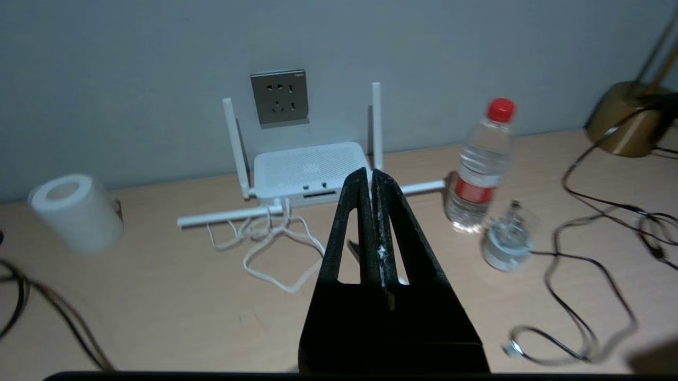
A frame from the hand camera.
[request] How far away does the router sit from the point where this was shot, in cm? A rough figure will do.
[reply] About 62 cm.
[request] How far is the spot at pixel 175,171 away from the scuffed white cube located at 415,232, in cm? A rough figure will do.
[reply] Scuffed white cube not visible.
